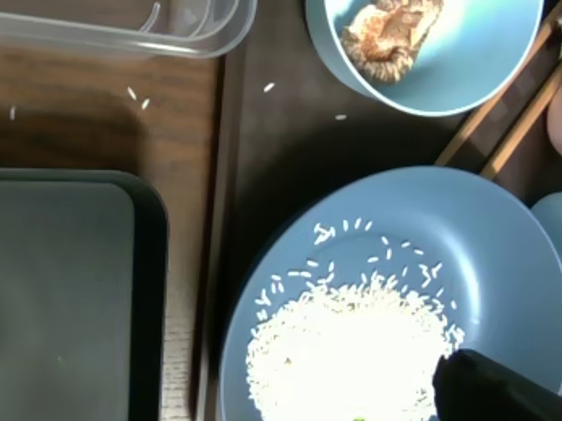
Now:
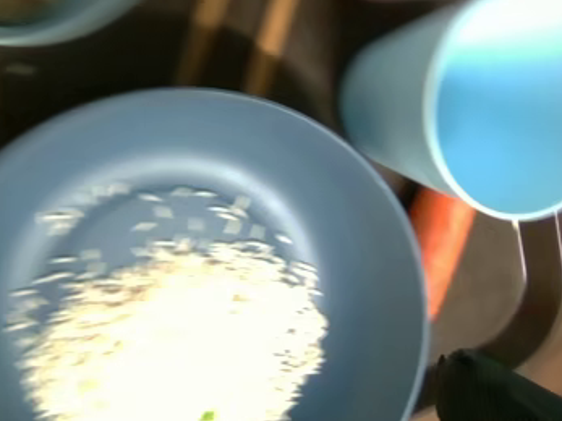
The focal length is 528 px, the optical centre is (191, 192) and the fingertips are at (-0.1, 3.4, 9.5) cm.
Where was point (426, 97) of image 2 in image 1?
out of view
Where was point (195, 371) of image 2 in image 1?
[362, 382]
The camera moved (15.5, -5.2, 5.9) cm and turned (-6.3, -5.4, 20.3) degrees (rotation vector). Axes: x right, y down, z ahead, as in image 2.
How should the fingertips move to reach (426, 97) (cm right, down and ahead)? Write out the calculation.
Same point in image 1: out of view, so can't triangulate
Depth by eye ≈ 16.4 cm
Right of the camera = (x - centre x) · depth / focal length = (426 - 191) · 16.4 / 528 = 7.3 cm
Down from the camera = (y - centre y) · depth / focal length = (97 - 192) · 16.4 / 528 = -3.0 cm
Offset = (right, down, depth) - fingertips = (7.3, -3.0, 16.4) - (-0.1, 3.4, 9.5) = (7.4, -6.4, 6.9) cm
Between the fingers? no
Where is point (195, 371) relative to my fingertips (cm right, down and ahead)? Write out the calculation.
Same point in image 1: (362, 382)
Lens distortion: small
Corrected for the turn = (362, 382) rotated by (6.3, 5.4, -20.3) degrees = (459, 246)
Parallax in x = 459 - 195 = 264 px
Pixels from centre = 459 - 191 = 268 px
Depth = (focal length · move right - pixels from centre · move ahead) / parallax = (528 · 15.5 - 268 · 5.9) / 264 = (8184 - 1581.2) / 264 = 6602.8 / 264 = 25.0 cm
Right of the camera = (x - centre x) · depth / focal length = (195 - 191) · 25.0 / 528 = 0.2 cm
Down from the camera = (y - centre y) · depth / focal length = (371 - 192) · 25.0 / 528 = 8.5 cm
Offset = (right, down, depth) - fingertips = (0.2, 8.5, 25.0) - (-0.1, 3.4, 9.5) = (0.3, 5.1, 15.5) cm
Between the fingers? no
